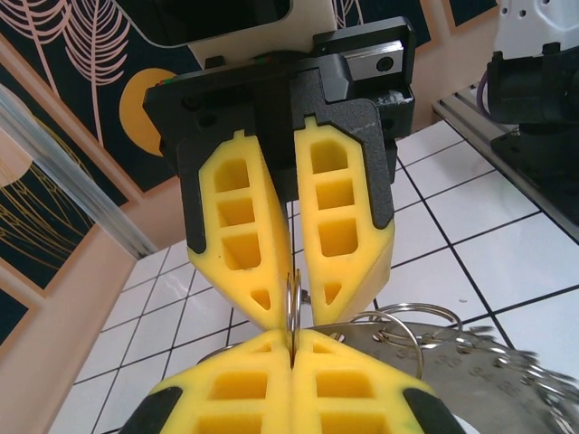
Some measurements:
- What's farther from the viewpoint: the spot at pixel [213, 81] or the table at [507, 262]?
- The table at [507, 262].
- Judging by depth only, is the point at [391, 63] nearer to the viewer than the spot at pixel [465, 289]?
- Yes.
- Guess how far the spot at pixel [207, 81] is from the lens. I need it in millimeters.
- 124 millimetres.
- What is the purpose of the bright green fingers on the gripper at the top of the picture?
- The fingers of that gripper are yellow, not green, and they appear to be for grasping objects.
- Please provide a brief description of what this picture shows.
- Two sets of yellow gripper fingers with black mounts meet around a thin metal item above a white tiled surface, with metal rings nearby and a wall of dark decorative panels behind.
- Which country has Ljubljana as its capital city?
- Ljubljana is the capital city of Slovenia.
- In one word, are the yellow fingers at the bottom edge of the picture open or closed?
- Closed.
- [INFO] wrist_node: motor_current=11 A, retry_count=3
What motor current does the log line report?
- The log line reports a motor current of 11 A.
